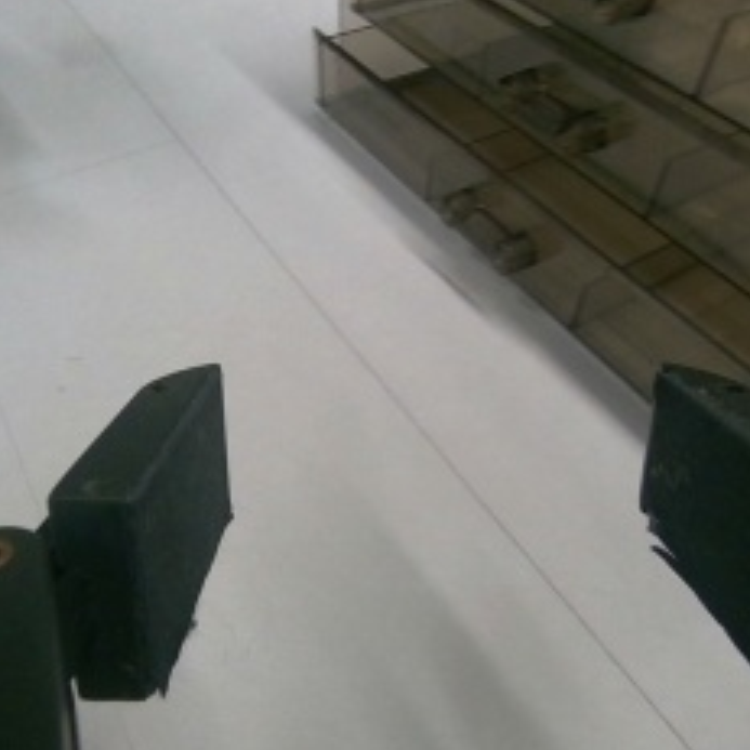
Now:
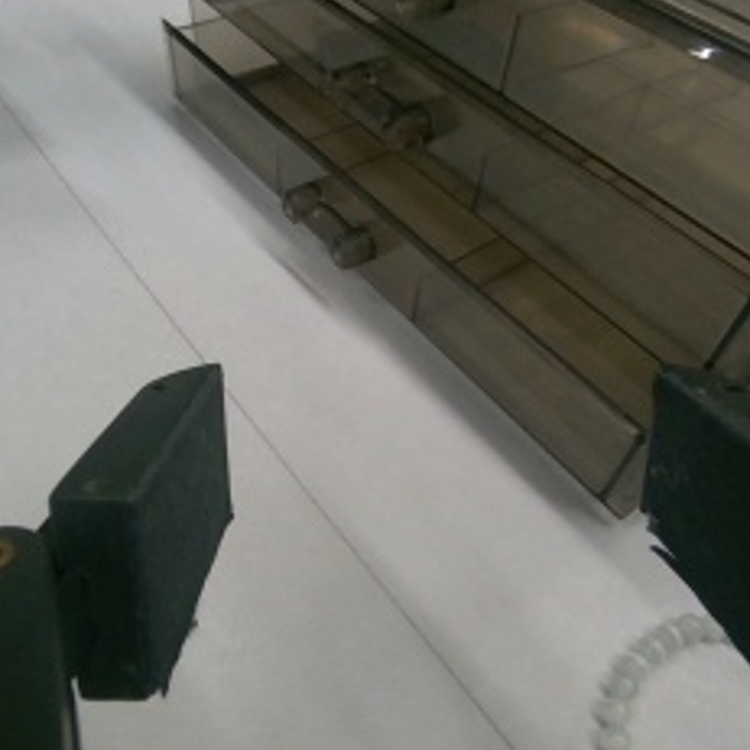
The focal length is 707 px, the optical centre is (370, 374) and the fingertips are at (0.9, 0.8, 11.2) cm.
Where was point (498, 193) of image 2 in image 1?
[678, 197]
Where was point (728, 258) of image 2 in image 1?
out of view
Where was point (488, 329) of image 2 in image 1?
[661, 336]
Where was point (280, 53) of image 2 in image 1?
[433, 59]
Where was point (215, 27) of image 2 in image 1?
[365, 35]
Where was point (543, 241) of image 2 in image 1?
[722, 247]
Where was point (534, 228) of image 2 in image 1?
[713, 233]
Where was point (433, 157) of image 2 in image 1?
[599, 162]
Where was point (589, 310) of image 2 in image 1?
out of view
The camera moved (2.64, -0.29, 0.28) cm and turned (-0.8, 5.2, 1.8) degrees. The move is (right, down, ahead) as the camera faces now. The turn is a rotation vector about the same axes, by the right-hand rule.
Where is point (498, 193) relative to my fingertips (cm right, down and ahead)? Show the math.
Same point in image 1: (678, 197)
Lens distortion: small
With the camera's turn undone = (678, 197) rotated by (0.8, -5.2, -1.8) degrees = (600, 184)
Shift in x = 600 − 498 = 102 px
Pixels from centre = 600 − 370 = 230 px
Depth = (focal length × move right − pixels from centre × move ahead) ÷ shift = (707 × 2.64 − 230 × 0.28) ÷ 102 = (1866.48 − 64.4) ÷ 102 = 1802.08 ÷ 102 = 17.7 cm
Right of the camera = (x − centre x) × depth ÷ focal length = (498 − 370) × 17.7 ÷ 707 = 3.2 cm
Down from the camera = (y − centre y) × depth ÷ focal length = (193 − 374) × 17.7 ÷ 707 = -4.5 cm
Offset = (right, down, depth) − fingertips = (3.2, -4.5, 17.7) − (0.9, 0.8, 11.2) = (2.3, -5.3, 6.5) cm
Between the fingers? no
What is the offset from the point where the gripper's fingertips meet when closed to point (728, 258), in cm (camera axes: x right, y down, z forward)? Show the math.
Same point in image 1: out of view, so can't triangulate
Depth by eye ≈ 13.2 cm
Right of the camera = (x − centre x) × depth ÷ focal length = (728 − 370) × 13.2 ÷ 707 = 6.7 cm
Down from the camera = (y − centre y) × depth ÷ focal length = (258 − 374) × 13.2 ÷ 707 = -2.2 cm
Offset = (right, down, depth) − fingertips = (6.7, -2.2, 13.2) − (0.9, 0.8, 11.2) = (5.8, -3.0, 2.0) cm
Between the fingers? no
